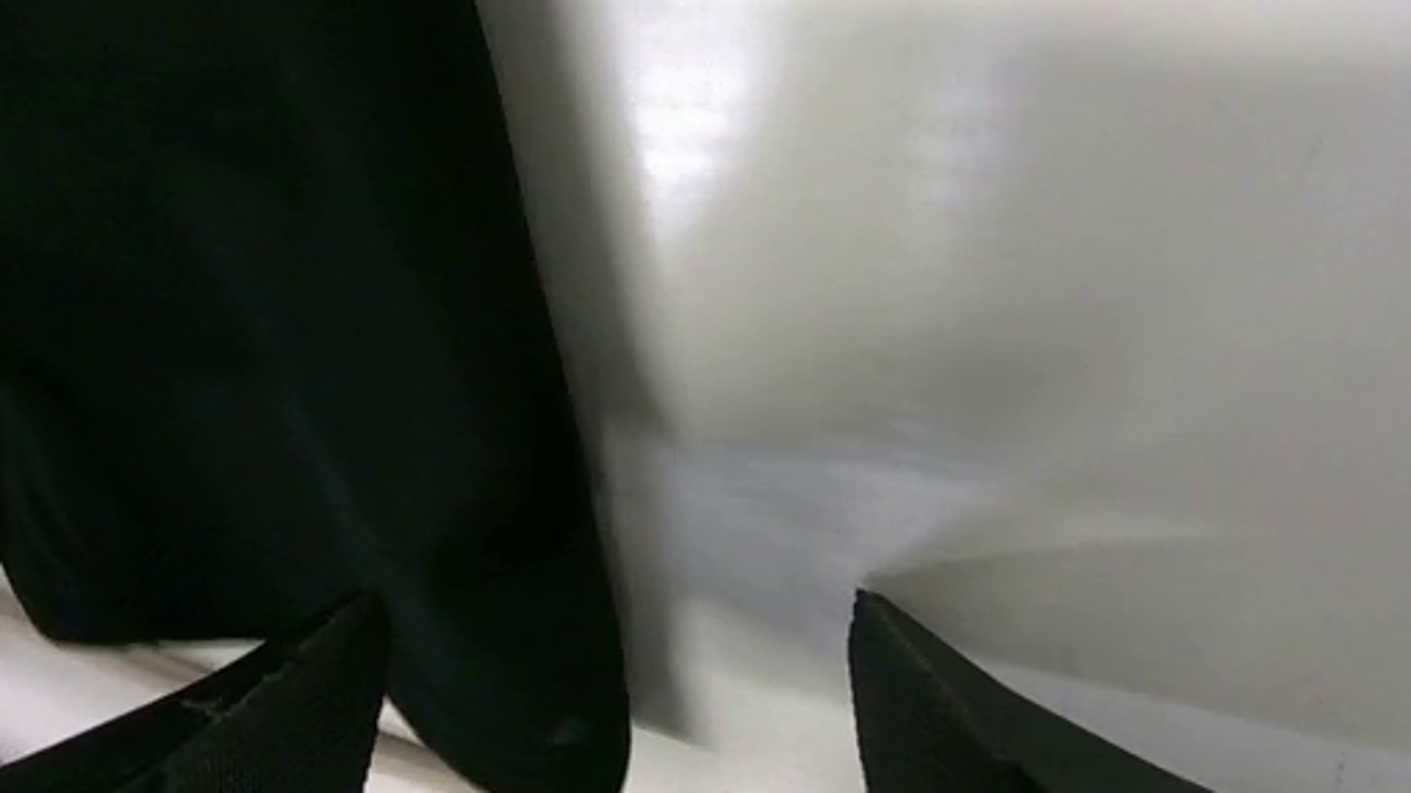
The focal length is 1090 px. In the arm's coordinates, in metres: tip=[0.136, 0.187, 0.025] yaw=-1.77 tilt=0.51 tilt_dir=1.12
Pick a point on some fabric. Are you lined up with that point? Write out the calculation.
Fabric: at (126, 128)
Spot straight below the gripper: (669, 544)
Offset right in the picture ≈ -0.075 m
Offset up in the picture ≈ 0.052 m
Picture right, in the arm's axes = (cos(yaw), sin(yaw)) = (cos(-1.77), sin(-1.77)) = (-0.198, -0.980)
Picture up, in the arm's axes = (-sin(yaw), cos(yaw)) = (0.980, -0.198)
Move = offset right · picture right + offset up · picture up = -0.075 · (-0.198, -0.980) + 0.052 · (0.980, -0.198) = (0.066, 0.063) m
Goal = tip + move = (0.136, 0.187) + (0.066, 0.063) = (0.202, 0.250) m
Length of the move = √(0.066² + 0.063²) = 0.091 m
Lined up (within 0.02 m)? 0.091 ≥ 0.02, so no
